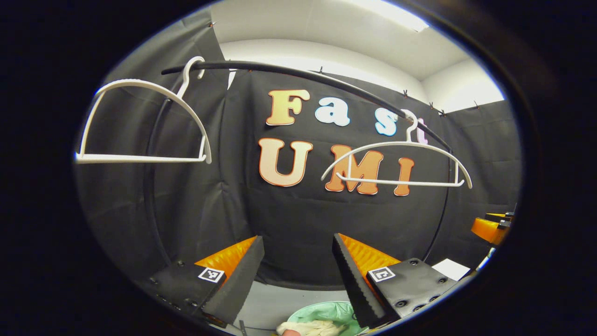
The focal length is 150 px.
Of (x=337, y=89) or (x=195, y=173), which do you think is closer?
(x=195, y=173)

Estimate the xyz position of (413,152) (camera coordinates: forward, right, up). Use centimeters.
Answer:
(77.9, 76.6, 13.3)

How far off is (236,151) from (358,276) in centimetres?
93.8

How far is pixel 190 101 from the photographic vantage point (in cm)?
52.1

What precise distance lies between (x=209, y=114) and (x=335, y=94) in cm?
84.3

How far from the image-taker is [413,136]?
81.3 cm

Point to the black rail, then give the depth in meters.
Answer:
[300, 72], 0.192 meters

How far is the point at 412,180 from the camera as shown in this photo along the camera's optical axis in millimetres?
763

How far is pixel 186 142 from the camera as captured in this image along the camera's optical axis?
1.807ft

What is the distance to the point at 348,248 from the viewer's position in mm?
111

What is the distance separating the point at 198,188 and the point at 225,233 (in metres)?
0.359

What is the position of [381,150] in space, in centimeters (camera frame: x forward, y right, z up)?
(80.5, 50.7, 13.7)

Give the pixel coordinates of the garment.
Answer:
[309, 327]

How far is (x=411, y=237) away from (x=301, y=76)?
3.711 ft

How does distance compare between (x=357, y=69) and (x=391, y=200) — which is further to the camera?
(x=357, y=69)

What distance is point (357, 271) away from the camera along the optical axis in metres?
0.072

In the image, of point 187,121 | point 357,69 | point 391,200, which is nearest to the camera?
point 187,121

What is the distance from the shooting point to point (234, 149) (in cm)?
86.8

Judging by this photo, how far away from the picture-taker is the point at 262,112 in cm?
89.3
